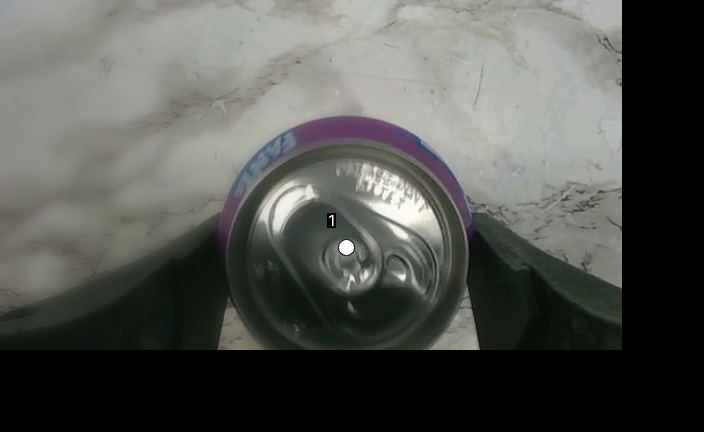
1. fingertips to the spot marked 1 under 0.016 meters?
Nope.
